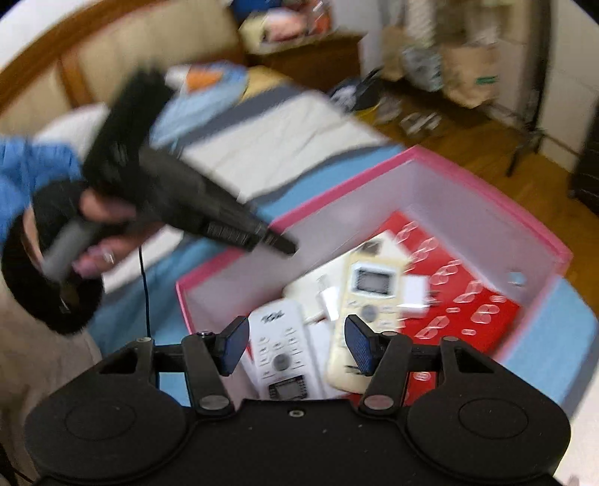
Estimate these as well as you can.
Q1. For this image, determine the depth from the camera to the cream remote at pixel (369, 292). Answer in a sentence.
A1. Its depth is about 24 cm.

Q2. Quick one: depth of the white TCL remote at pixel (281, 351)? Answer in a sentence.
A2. The depth is 23 cm.

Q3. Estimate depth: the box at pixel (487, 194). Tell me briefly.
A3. 22 cm.

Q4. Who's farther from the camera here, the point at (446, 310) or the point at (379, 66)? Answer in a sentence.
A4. The point at (379, 66) is deeper.

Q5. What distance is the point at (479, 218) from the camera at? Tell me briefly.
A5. Close to 25 cm.

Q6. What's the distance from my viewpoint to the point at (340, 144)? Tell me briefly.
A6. Around 48 cm.

